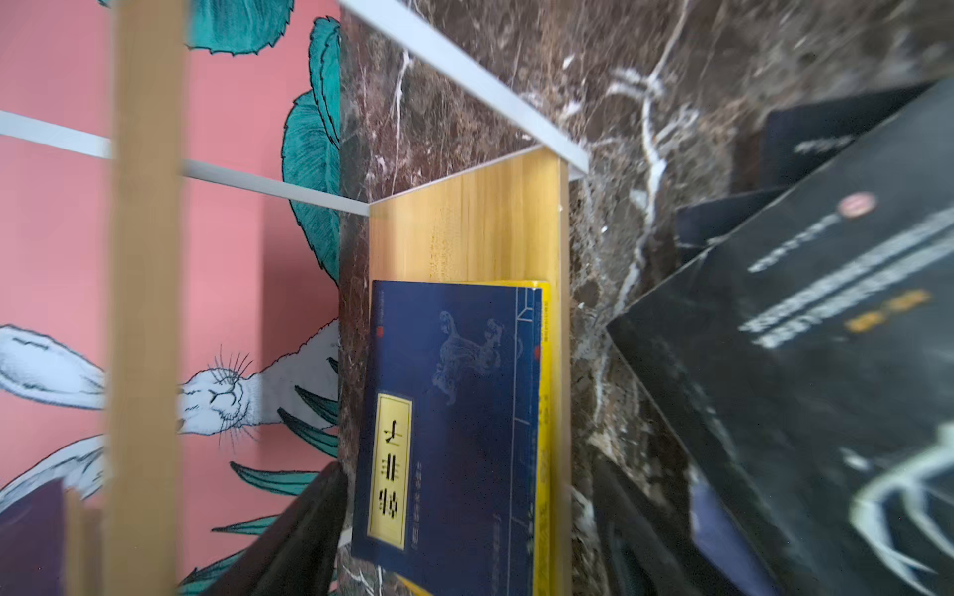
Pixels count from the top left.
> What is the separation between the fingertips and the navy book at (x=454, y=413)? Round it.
0.11 meters
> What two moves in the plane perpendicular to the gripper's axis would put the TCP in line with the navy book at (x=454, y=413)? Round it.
left by 0.01 meters, down by 0.06 meters
